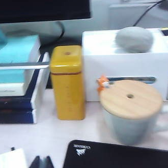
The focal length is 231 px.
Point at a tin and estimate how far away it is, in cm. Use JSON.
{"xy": [67, 81], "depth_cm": 42.9}
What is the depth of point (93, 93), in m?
0.51
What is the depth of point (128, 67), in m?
0.45
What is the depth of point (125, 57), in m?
0.45
